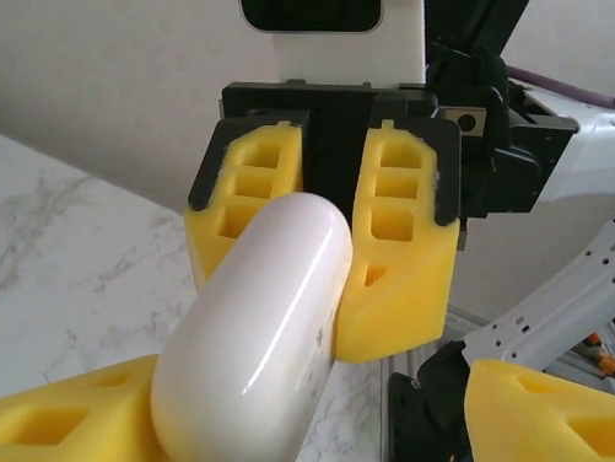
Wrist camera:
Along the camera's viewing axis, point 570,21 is 0.579m out.
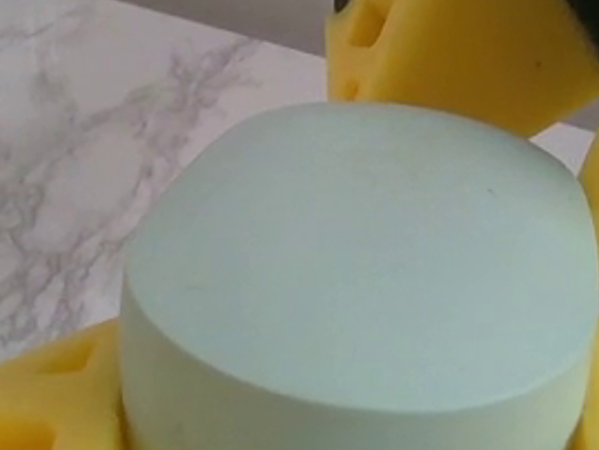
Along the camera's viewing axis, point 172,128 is 0.639m out.
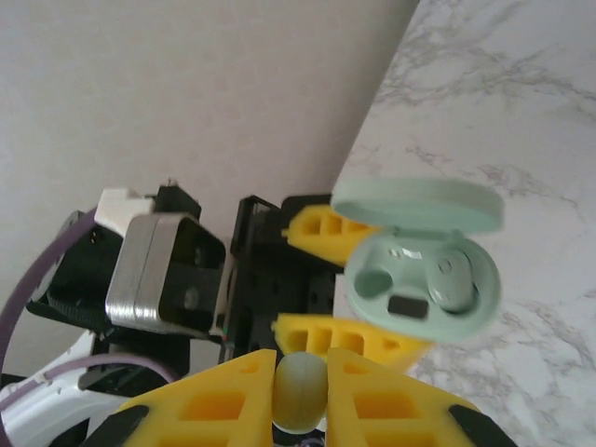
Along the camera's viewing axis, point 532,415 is 0.357m out.
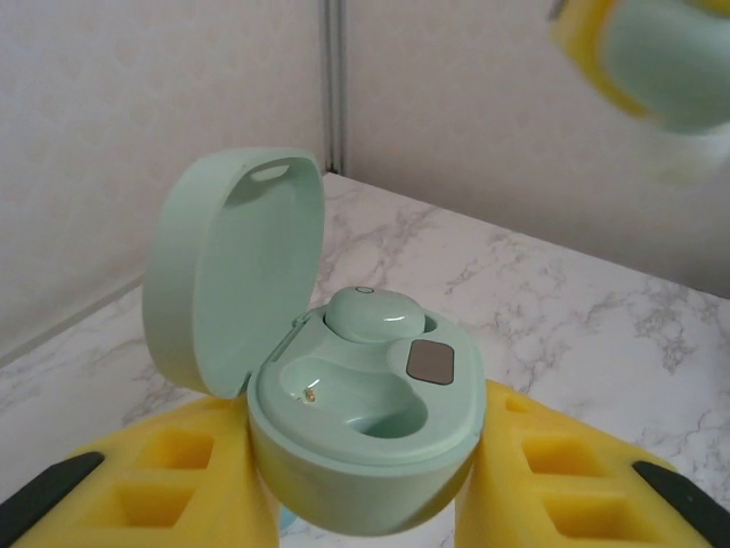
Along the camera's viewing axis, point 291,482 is 0.063m out.
